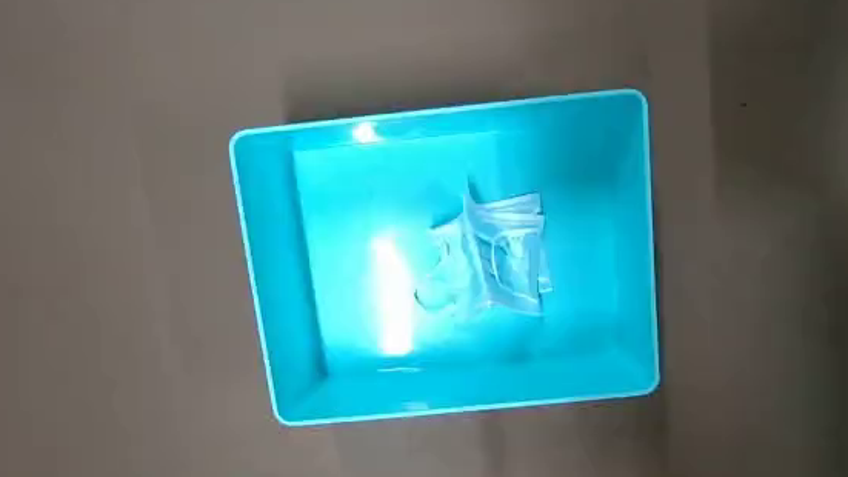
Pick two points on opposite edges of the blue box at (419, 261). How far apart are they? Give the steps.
True size ≈ 32.8 cm
Edges: (252, 277), (652, 240)
Apparent size = sqrt((652 - 252)^2 + (277 - 240)^2) = 402 px
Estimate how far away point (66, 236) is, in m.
0.575
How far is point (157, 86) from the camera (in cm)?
54.8
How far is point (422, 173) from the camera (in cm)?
55.9
